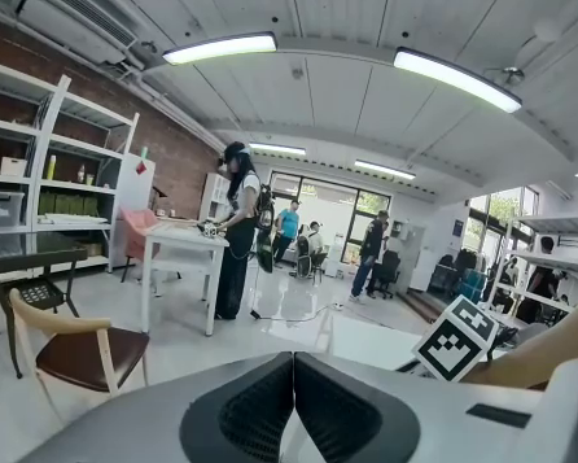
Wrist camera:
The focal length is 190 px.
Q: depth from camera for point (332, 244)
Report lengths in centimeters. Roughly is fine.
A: It's about 497 cm away.
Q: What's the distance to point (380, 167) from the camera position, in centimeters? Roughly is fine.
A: Approximately 348 cm.
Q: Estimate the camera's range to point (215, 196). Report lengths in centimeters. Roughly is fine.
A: 456 cm, roughly.
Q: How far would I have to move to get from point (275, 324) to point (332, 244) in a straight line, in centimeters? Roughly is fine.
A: Roughly 340 cm in a straight line.
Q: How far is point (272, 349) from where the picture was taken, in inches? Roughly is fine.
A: I'd estimate 57 in.
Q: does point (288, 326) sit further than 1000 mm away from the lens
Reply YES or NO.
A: YES
